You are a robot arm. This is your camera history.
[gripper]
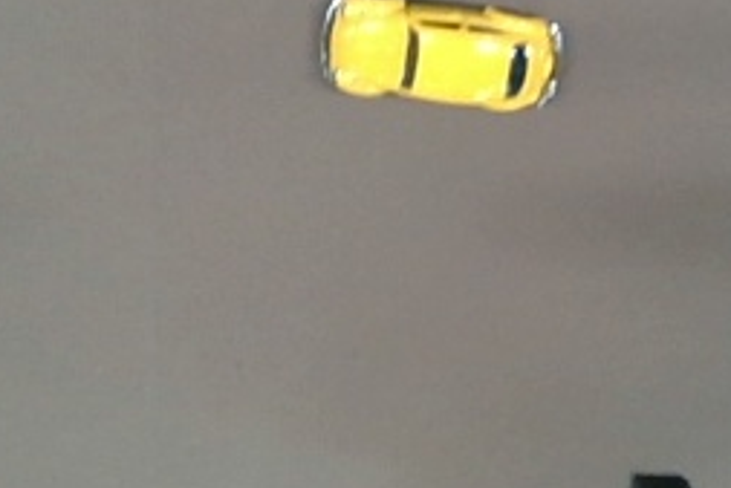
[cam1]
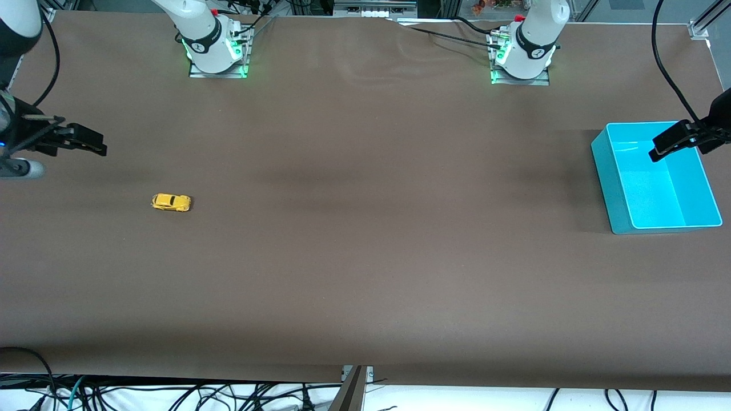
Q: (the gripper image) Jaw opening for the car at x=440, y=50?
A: 4.4cm
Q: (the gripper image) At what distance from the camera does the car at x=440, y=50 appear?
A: 50.7cm
